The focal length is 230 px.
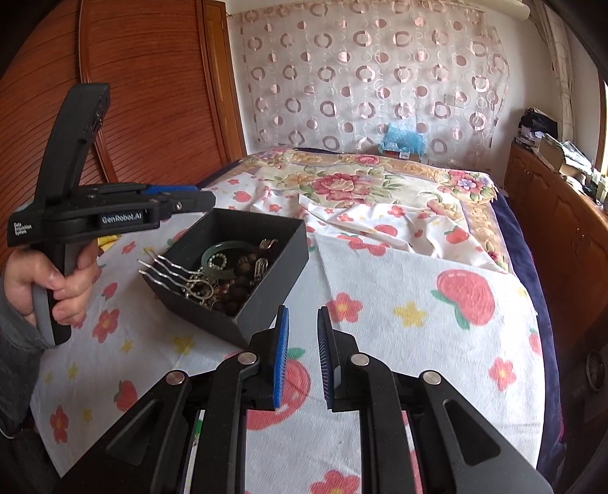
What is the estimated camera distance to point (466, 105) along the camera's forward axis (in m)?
1.169

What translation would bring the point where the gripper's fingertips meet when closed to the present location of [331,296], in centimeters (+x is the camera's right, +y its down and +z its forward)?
(2.7, 0.3, 10.0)

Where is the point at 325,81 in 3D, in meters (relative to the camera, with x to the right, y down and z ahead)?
(0.187, -1.426, 1.517)

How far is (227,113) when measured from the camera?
178.6 cm

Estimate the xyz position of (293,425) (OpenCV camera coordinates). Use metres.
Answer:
(-0.007, 0.124, 0.140)

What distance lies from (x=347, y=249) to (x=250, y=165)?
42.58 inches

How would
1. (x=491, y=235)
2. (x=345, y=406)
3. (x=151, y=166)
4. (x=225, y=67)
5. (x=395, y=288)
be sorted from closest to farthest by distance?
(x=345, y=406), (x=395, y=288), (x=491, y=235), (x=151, y=166), (x=225, y=67)

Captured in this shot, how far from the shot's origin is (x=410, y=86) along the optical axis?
1310mm

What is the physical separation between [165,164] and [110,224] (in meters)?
1.038

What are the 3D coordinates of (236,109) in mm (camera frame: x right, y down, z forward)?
(-643, -1418, 1873)

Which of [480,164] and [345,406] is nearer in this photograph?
[345,406]

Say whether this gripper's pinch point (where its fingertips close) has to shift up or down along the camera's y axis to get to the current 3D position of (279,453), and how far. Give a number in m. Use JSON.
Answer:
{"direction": "down", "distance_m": 0.105}

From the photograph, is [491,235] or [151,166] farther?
[151,166]

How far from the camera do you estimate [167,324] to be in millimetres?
216

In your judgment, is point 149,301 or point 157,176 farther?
point 157,176

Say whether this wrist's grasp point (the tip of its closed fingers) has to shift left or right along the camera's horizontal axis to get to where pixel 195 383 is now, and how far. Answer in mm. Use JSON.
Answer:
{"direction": "left", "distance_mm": 38}

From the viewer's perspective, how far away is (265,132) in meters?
2.013

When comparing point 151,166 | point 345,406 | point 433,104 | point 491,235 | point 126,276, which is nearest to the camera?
point 345,406

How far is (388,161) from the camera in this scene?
1145mm

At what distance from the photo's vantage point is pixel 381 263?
0.836 feet

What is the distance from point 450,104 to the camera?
4.092 ft

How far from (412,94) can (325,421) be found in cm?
201.9

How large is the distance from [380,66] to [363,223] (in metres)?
1.495

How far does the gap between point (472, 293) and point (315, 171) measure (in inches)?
42.16

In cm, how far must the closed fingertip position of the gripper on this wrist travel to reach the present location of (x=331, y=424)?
8.9

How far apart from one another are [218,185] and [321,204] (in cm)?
47.9

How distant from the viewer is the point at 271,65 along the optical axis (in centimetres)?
153.3
